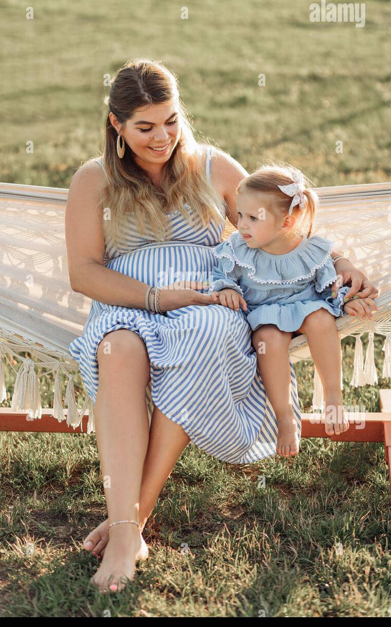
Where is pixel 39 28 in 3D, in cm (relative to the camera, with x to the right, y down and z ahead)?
(-183, -336, 932)

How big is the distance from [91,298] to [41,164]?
4308 millimetres

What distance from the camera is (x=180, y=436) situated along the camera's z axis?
80.4 inches

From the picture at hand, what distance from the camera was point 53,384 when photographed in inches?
130

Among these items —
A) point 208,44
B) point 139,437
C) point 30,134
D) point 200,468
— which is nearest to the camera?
point 139,437

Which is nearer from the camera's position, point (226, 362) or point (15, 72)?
point (226, 362)

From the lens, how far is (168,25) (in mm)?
9323

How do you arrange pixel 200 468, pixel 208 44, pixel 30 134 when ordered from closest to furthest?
pixel 200 468, pixel 30 134, pixel 208 44

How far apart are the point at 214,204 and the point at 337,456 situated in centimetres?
92

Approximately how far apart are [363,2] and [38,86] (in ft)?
13.1

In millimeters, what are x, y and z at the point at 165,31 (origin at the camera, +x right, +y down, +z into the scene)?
(-343, -3267, 9206)

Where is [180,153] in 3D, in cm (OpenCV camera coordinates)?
(-5, -48, 239)

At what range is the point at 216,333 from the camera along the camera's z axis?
6.62ft

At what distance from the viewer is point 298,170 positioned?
2.28m

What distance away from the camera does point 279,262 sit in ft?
7.39

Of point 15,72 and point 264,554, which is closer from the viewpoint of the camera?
point 264,554

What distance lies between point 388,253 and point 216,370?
2.60ft

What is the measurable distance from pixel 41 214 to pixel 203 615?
4.85 ft

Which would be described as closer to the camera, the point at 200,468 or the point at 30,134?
the point at 200,468

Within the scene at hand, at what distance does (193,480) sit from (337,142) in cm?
467

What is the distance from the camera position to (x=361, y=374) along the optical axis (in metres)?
2.40

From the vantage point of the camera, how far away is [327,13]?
30.0ft

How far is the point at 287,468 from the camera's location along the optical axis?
2568 millimetres
